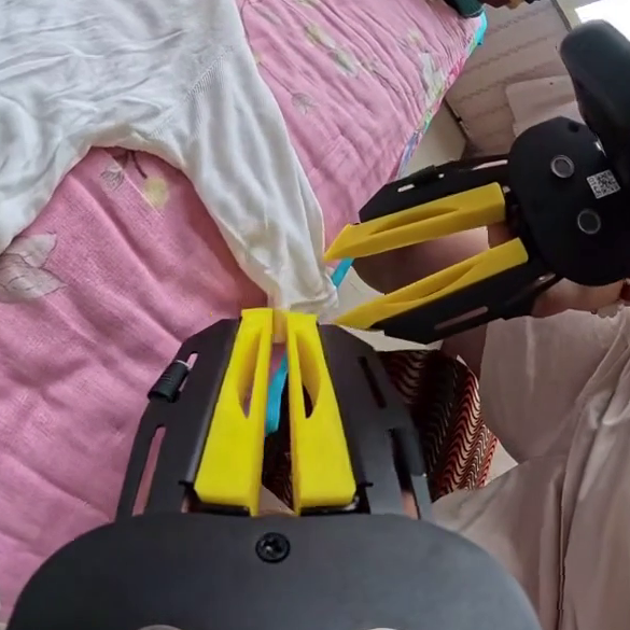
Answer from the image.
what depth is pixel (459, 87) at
It's roughly 54.7 inches from the lens.
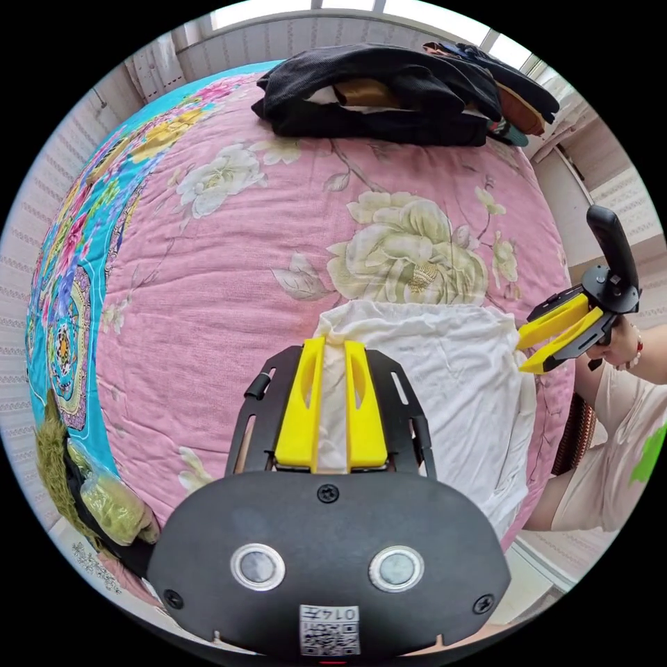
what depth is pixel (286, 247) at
It's roughly 7.0 inches from the lens.
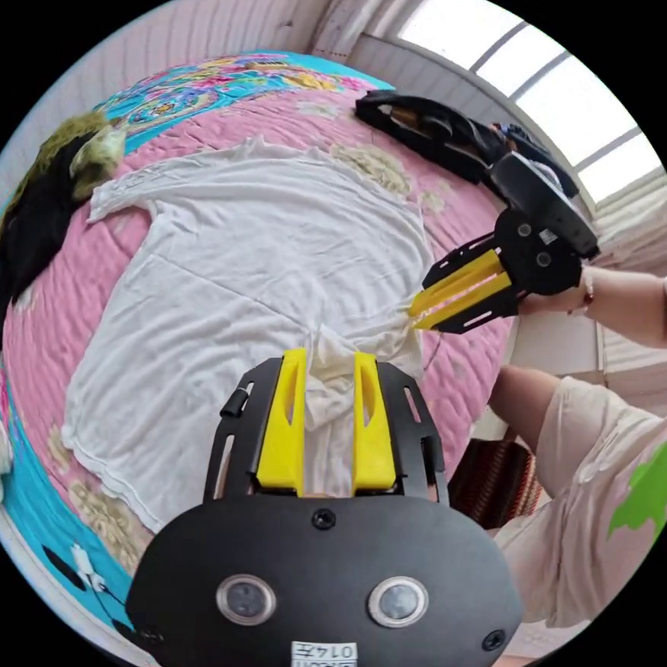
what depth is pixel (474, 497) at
It's roughly 15.8 inches from the lens.
